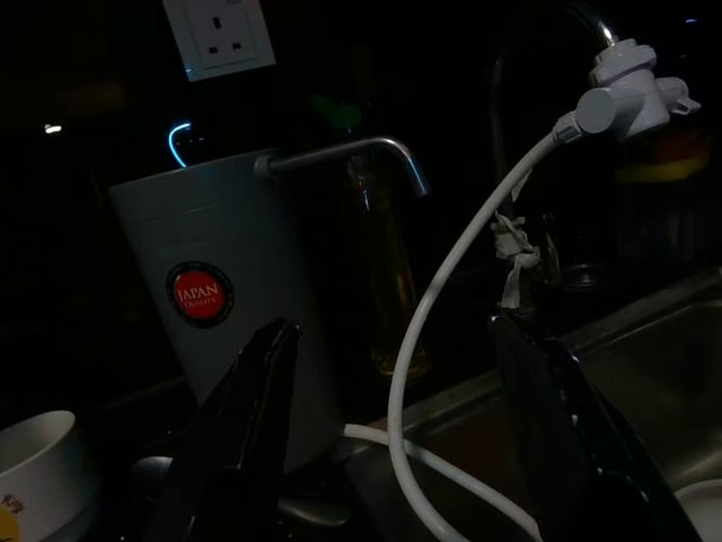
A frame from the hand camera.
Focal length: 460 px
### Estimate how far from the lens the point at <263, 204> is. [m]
0.304m

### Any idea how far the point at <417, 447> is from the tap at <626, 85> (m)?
0.312m

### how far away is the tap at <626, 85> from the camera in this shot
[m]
0.296m

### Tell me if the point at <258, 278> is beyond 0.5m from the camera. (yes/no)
No

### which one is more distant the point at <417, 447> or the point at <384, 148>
The point at <417, 447>

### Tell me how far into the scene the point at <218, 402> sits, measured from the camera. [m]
0.077m

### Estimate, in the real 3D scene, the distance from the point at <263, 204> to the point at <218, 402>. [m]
0.239m

